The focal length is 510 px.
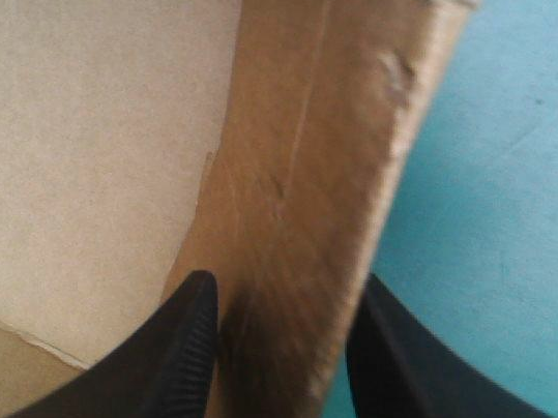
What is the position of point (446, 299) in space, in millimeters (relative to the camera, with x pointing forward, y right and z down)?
(184, 59, 32)

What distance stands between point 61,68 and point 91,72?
1.2 centimetres

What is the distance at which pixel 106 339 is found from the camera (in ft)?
0.705

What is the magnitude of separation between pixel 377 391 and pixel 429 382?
20 mm

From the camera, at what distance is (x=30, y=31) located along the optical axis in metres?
0.187

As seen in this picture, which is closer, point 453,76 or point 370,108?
point 370,108

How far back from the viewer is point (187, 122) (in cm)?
18.4

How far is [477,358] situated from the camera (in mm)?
187

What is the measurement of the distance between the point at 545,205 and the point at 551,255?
0.056 feet

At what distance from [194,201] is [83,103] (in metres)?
0.055

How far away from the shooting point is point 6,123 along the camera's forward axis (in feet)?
0.652

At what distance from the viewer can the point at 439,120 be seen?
0.555 ft

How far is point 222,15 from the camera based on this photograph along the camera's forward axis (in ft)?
0.565

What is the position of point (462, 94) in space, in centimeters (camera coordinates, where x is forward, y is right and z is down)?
(16.6, 6.0, -3.7)

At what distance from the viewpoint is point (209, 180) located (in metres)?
0.182

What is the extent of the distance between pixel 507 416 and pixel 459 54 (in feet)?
0.409

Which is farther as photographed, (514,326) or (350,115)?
(514,326)

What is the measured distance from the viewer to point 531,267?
0.574 feet

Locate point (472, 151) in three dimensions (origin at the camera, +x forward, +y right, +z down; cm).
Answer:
(17.0, 6.4, -1.9)
